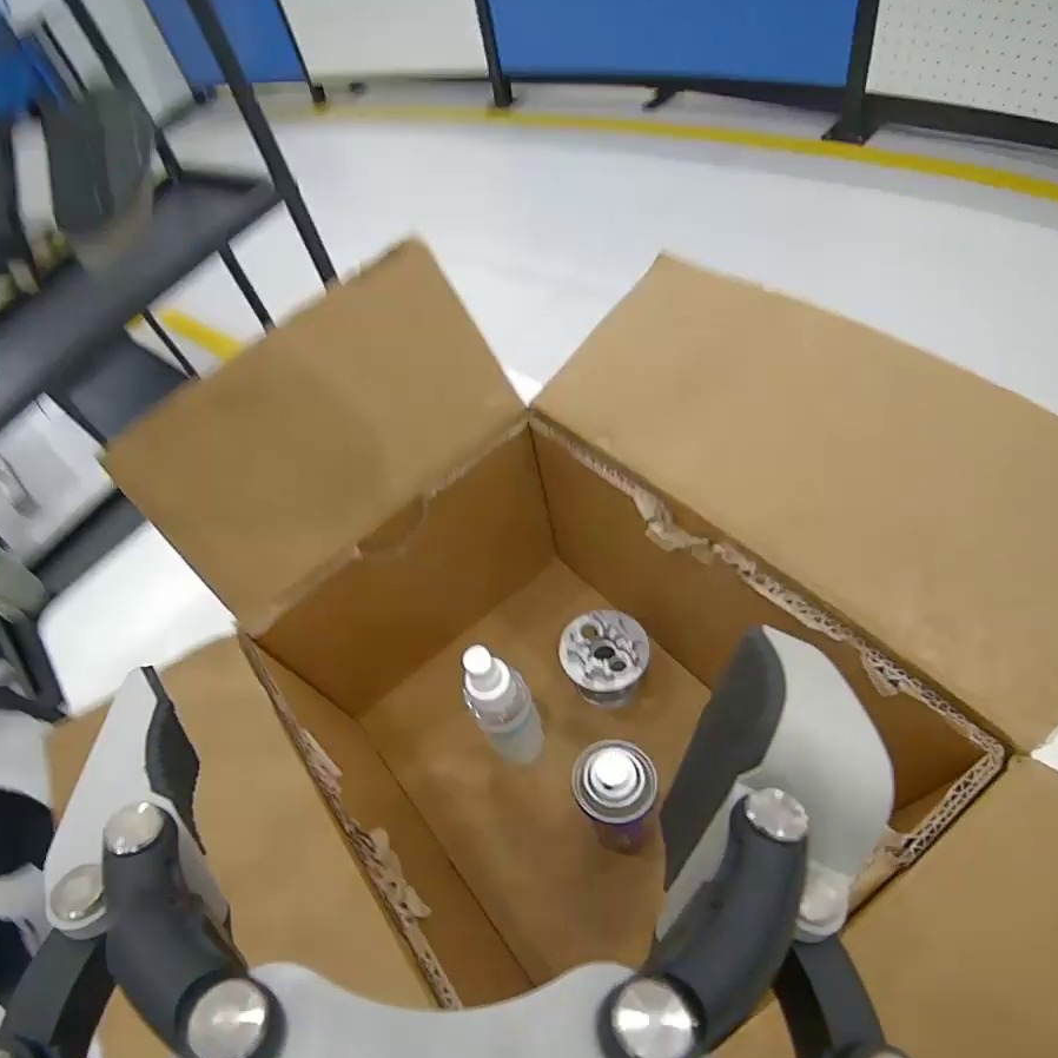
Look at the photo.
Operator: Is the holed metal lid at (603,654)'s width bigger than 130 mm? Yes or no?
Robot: no
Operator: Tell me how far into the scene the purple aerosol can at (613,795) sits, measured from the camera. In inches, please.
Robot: 11.3 in
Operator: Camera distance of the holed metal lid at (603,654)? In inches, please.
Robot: 15.2 in
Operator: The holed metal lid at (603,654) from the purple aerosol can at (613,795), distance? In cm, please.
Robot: 11.8 cm
